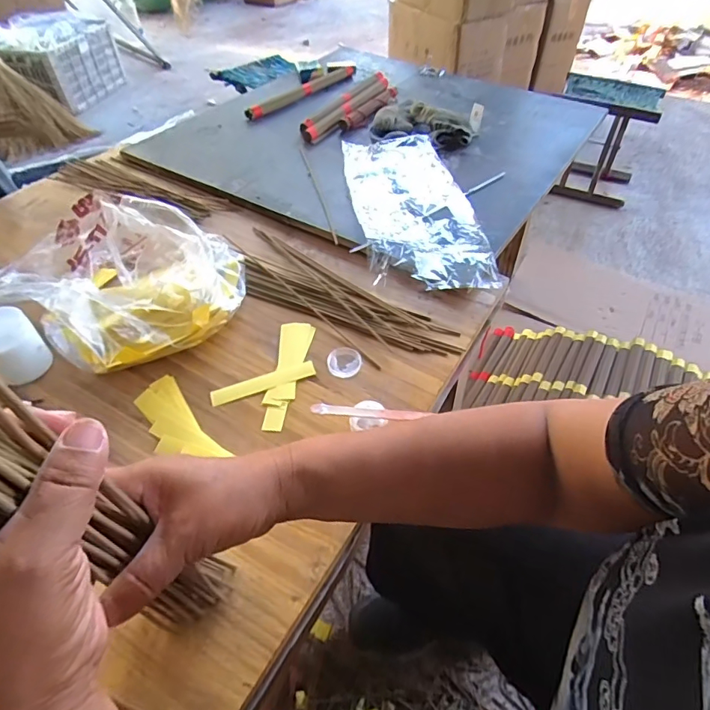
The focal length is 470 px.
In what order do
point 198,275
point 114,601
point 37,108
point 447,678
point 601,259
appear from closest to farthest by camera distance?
point 114,601 → point 198,275 → point 447,678 → point 601,259 → point 37,108

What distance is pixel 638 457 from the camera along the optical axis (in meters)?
0.249

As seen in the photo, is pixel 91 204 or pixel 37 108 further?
pixel 37 108

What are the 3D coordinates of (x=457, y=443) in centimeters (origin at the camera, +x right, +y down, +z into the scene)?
(6.7, 5.6, 30.7)

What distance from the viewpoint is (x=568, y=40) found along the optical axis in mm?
1834

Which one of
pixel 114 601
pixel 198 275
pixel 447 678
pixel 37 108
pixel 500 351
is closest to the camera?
pixel 114 601

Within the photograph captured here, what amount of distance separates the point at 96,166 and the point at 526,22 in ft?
5.539

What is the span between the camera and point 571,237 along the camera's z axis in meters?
1.335

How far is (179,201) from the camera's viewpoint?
73.9cm

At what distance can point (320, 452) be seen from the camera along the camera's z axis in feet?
0.994

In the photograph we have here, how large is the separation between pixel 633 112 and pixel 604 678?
1.479m

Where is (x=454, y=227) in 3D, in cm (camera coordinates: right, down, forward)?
(14.1, -18.1, 64.8)

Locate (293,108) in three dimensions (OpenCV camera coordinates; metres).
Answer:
(-0.124, -0.508, 0.947)

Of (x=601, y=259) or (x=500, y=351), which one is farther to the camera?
(x=601, y=259)

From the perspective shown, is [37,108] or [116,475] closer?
[116,475]

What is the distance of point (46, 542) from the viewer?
17.7 centimetres

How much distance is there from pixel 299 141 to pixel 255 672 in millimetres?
808

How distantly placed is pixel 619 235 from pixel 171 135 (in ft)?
3.989

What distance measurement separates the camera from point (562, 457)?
29.2cm

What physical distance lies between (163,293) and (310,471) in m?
0.294

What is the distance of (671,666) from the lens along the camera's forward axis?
0.200 m

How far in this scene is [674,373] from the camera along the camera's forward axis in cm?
84.2

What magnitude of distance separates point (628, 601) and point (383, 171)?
0.652 meters
